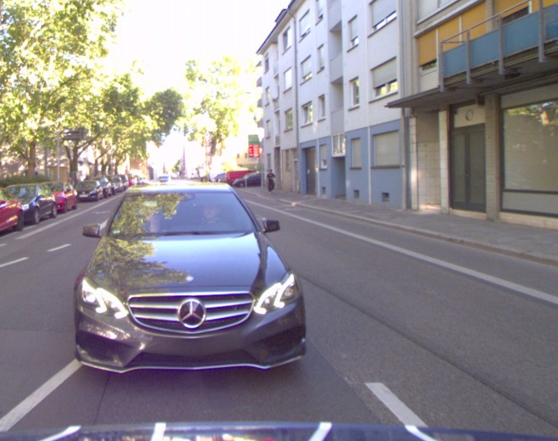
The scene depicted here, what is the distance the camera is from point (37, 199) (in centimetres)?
1594

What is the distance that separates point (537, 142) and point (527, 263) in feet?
19.0

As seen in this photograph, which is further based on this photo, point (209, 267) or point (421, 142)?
point (421, 142)

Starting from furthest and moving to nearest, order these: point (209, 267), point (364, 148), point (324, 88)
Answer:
point (324, 88) → point (364, 148) → point (209, 267)

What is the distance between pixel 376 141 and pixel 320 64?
28.9 feet

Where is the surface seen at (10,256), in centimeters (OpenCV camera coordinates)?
(-600, 83, 988)

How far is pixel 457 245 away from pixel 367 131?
37.1 ft

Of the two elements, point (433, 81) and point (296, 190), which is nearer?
point (433, 81)

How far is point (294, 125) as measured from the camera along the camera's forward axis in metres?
34.5

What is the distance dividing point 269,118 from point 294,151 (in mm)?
8102

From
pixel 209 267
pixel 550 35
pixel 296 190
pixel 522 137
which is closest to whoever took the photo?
pixel 209 267

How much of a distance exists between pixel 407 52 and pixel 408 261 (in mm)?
11062

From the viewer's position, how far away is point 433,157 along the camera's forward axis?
18537 millimetres

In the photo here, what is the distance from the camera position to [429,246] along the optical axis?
478 inches

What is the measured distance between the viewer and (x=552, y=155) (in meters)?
14.8

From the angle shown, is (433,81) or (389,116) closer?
(433,81)

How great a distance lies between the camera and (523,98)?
44.9 ft

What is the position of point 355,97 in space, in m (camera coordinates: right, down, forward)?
(3.23, -5.87, 24.15)

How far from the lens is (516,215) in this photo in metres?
14.2

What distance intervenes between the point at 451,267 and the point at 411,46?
441 inches

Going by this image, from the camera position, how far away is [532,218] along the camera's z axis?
538 inches

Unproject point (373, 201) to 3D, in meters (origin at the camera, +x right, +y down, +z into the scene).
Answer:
(3.59, -0.91, 22.40)

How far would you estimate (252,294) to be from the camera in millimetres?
3725
